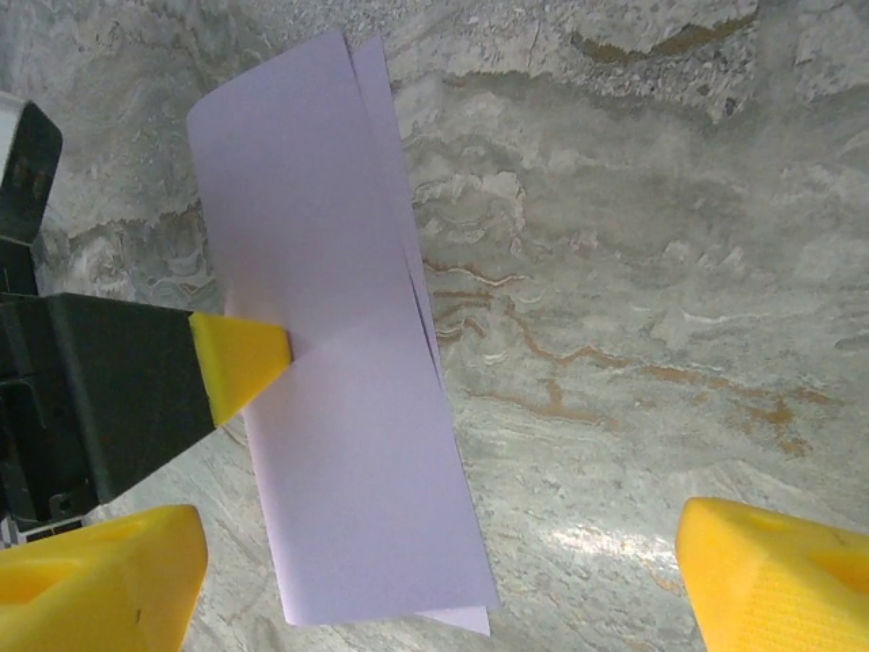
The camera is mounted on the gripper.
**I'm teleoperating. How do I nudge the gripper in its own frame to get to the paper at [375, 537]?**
Move 22 millimeters left, 76 millimeters down and 69 millimeters forward.

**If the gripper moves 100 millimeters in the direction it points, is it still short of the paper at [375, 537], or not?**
No.

